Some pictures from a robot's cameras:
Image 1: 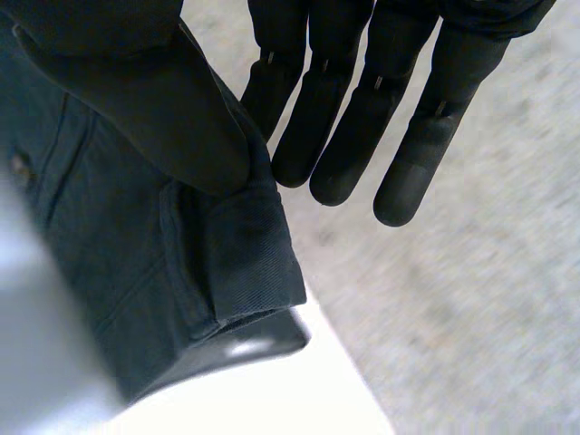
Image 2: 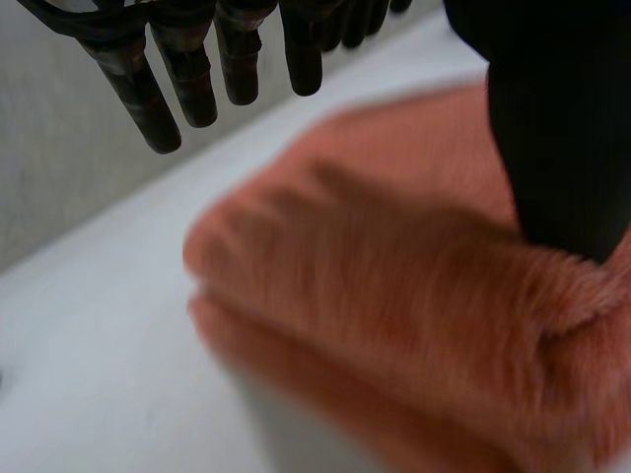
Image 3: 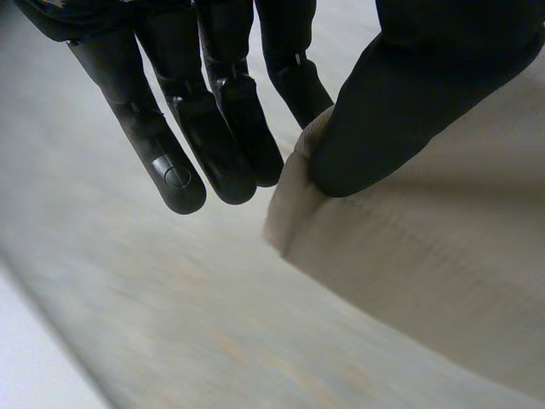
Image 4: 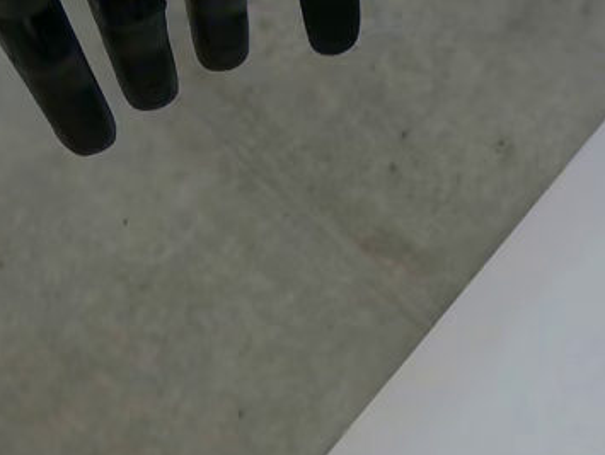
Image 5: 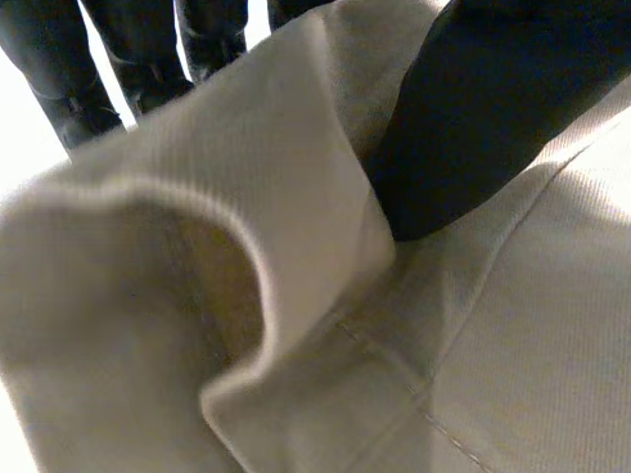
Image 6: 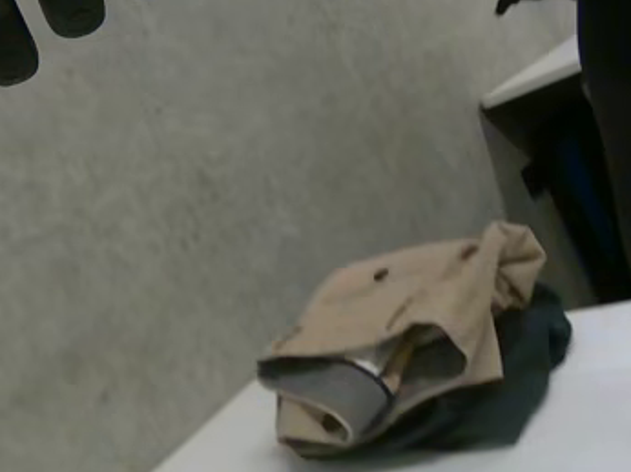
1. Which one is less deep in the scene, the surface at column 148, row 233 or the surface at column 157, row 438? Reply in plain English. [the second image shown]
Should be the surface at column 157, row 438.
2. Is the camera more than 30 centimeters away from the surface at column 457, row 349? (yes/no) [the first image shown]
yes
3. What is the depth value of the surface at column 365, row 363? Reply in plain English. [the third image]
49.7 centimeters, roughly.
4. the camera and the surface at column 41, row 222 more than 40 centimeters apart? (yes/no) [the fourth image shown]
yes
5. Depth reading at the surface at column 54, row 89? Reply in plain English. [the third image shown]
I'd estimate 85.5 centimeters.
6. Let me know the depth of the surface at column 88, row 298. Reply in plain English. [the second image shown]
33.6 centimeters.
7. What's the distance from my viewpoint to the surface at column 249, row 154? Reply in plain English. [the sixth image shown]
The camera is 107.6 centimeters from the surface at column 249, row 154.
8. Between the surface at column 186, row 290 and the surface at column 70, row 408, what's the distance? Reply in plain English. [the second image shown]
I get 9.3 centimeters.
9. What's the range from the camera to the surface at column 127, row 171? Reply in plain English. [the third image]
71.8 centimeters.
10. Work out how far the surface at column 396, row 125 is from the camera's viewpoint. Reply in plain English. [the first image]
53.4 centimeters from the camera.
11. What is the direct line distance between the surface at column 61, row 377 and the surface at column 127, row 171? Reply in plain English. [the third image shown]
Best guess: 42.6 centimeters.
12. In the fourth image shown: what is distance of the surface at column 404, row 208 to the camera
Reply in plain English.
Around 74.2 centimeters.
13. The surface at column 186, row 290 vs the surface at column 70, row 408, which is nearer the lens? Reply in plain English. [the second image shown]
The surface at column 70, row 408, I think.
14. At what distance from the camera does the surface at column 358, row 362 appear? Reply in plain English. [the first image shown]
Depth: 55.6 centimeters.
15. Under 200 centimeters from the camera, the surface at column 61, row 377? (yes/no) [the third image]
yes
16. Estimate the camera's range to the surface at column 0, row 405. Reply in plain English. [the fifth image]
Looks like 51.8 centimeters.
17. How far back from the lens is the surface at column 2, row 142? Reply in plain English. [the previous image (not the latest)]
The surface at column 2, row 142 sits about 57.6 centimeters away.
